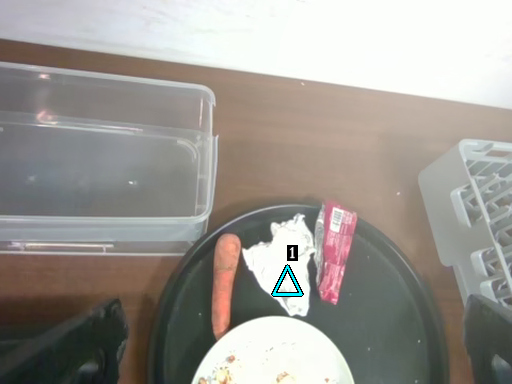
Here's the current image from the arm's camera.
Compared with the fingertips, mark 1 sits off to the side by 0.012 meters to the left.
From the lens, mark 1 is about 0.436 meters away.
